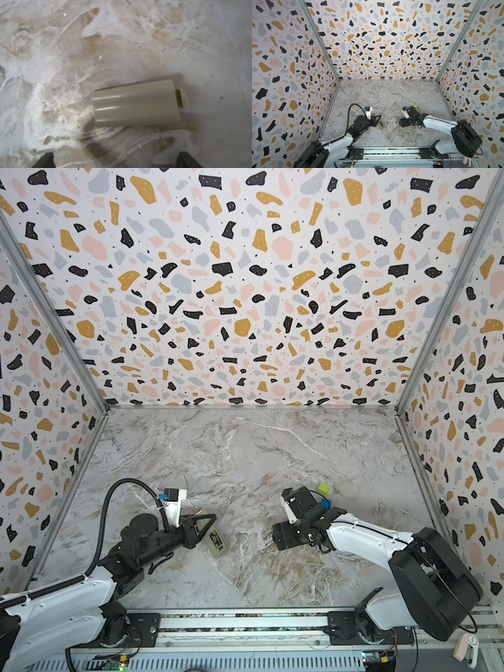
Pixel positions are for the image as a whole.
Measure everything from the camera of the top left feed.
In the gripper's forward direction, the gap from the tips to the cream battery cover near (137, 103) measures 0.7 inches.
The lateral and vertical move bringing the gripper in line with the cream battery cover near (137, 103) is 0.6 inches right and 1.1 inches up.
